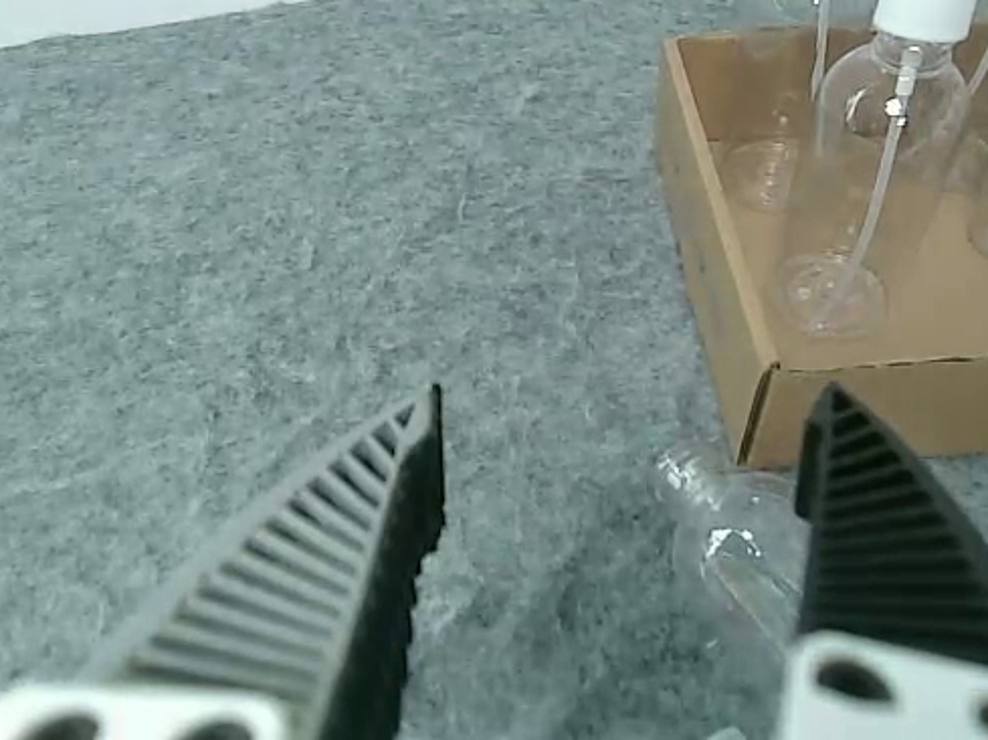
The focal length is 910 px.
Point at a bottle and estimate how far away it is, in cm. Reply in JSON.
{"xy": [894, 98], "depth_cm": 23.8}
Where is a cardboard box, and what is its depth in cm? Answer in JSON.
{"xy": [986, 360], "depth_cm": 23.4}
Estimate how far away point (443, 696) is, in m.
0.23
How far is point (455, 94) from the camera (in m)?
0.40
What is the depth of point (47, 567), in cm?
25.2
